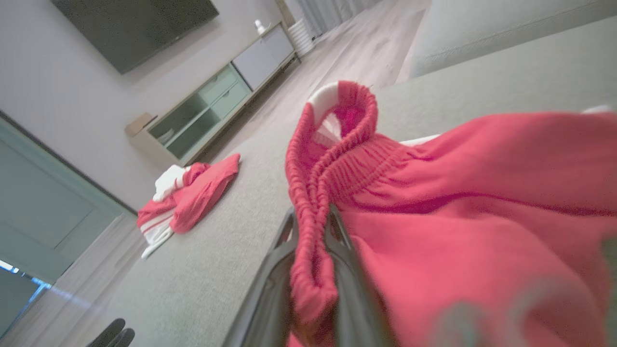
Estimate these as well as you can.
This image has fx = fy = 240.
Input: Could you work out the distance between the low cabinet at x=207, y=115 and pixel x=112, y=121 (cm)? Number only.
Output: 69.5
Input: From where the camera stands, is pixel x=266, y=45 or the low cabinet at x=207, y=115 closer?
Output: low cabinet at x=207, y=115
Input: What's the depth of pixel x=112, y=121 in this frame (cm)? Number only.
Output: 176.3
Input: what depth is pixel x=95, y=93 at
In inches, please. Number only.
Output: 66.1
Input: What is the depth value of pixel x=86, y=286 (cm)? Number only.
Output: 166.6
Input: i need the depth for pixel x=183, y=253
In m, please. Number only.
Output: 0.329
